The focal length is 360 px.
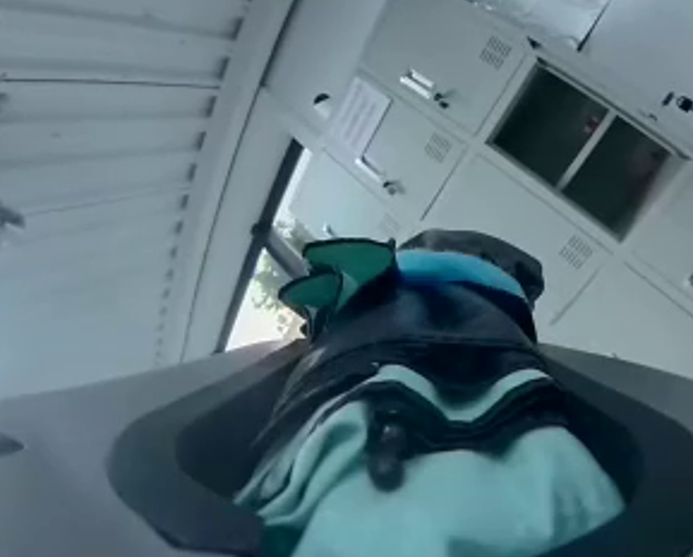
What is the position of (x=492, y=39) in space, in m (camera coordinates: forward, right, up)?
(0.702, 0.350, 0.575)

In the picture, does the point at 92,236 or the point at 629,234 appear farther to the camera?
the point at 92,236

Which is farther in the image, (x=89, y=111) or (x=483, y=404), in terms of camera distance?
(x=89, y=111)

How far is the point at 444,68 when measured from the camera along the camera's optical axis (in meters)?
0.806

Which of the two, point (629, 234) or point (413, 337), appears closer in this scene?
point (413, 337)

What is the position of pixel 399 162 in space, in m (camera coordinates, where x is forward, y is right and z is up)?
(0.992, 0.146, 0.328)

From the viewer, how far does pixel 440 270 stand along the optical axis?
0.107 metres

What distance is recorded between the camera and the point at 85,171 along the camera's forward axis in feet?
5.740

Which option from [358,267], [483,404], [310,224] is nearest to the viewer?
[483,404]

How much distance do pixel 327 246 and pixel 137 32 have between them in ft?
6.334

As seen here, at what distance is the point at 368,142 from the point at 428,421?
105.0cm

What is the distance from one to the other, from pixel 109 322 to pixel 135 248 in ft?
2.484

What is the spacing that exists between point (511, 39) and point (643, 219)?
544mm

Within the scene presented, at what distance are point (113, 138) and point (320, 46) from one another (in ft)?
3.922

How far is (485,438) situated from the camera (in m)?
0.076

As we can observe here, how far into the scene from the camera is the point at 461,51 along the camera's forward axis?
762 millimetres

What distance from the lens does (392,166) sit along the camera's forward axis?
3.323 ft

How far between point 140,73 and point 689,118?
2.118 metres

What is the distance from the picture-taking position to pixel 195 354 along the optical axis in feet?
11.994

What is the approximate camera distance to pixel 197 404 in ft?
0.270

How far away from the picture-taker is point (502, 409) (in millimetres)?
79

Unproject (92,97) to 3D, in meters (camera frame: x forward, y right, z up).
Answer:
(1.470, -1.263, 0.756)

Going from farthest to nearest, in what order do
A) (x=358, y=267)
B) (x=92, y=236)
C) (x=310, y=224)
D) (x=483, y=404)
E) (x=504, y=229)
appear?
(x=92, y=236)
(x=310, y=224)
(x=504, y=229)
(x=358, y=267)
(x=483, y=404)
